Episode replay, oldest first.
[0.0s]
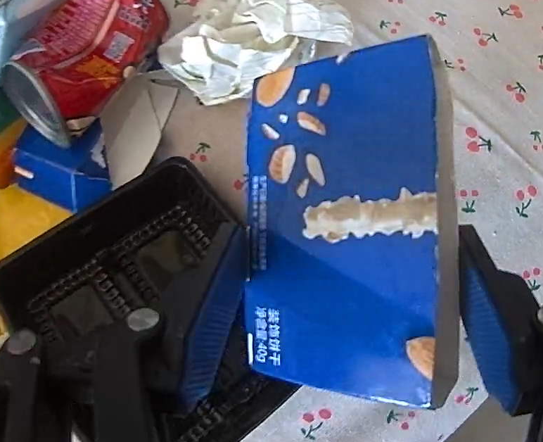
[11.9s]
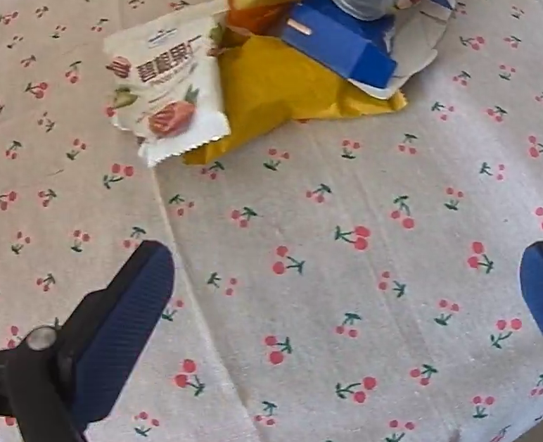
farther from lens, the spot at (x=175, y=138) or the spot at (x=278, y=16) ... The spot at (x=278, y=16)
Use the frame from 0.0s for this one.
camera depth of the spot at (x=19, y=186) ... 22.0cm
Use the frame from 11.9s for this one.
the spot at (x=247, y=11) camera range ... 22.2cm
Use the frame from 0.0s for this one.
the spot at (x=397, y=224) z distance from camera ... 9.5cm
